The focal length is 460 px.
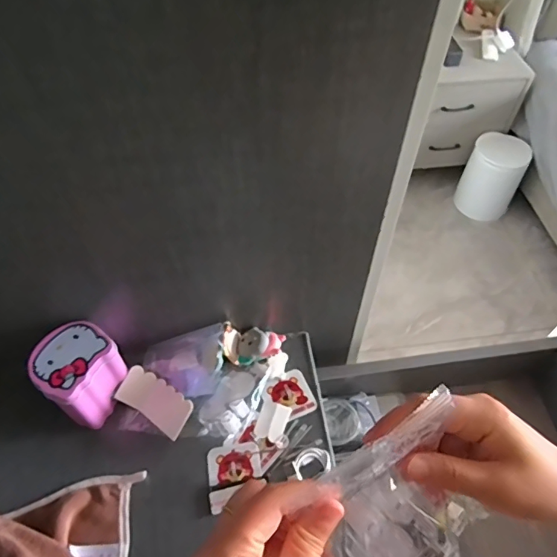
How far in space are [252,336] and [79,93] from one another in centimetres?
32.0

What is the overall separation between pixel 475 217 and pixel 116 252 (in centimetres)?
140.6

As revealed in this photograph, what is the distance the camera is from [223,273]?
480 millimetres

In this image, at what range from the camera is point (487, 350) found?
24.51 inches

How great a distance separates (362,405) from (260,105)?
1.467 ft

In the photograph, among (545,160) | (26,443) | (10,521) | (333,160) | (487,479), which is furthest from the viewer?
(545,160)

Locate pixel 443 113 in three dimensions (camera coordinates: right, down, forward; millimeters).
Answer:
(504, -506, 1407)

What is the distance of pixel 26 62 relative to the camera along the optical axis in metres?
0.28

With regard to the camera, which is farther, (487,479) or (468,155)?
(468,155)

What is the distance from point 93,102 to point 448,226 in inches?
56.61

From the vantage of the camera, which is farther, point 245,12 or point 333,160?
point 333,160

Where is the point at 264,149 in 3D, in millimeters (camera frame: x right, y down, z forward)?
(-11, -100, 357)

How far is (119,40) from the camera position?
0.28 meters

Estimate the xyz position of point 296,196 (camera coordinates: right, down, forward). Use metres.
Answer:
(0.016, -0.072, 0.402)

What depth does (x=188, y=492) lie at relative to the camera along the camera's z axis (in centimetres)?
47.3

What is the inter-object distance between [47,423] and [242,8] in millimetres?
470

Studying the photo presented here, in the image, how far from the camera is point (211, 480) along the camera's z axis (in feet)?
1.57

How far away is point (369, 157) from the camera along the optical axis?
37.7 cm

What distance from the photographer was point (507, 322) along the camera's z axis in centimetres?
136.7

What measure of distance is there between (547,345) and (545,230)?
987 millimetres

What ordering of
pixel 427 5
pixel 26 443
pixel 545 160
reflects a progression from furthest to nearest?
pixel 545 160 → pixel 26 443 → pixel 427 5

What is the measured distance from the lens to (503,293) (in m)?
1.44

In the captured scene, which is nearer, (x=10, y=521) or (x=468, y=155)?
(x=10, y=521)
